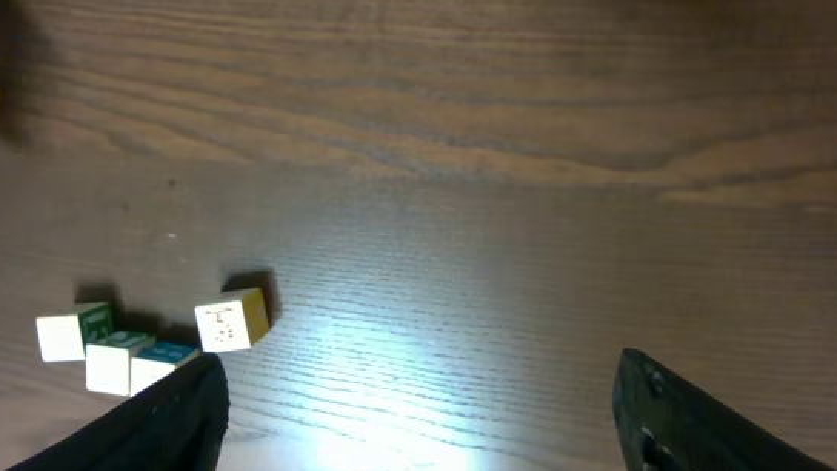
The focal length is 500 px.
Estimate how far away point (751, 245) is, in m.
0.279
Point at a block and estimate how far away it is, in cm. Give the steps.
Position in the image: (68, 330)
Edge pixels: (74, 313), (81, 359)
Apparent size = sqrt((81 - 74)^2 + (359 - 313)^2) = 47 px
Real size ≈ 2.9 cm
Depth = focal length * real size / apparent size = 500 * 2.9 / 47 = 30.9 cm
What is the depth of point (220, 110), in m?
0.316
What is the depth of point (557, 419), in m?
0.304
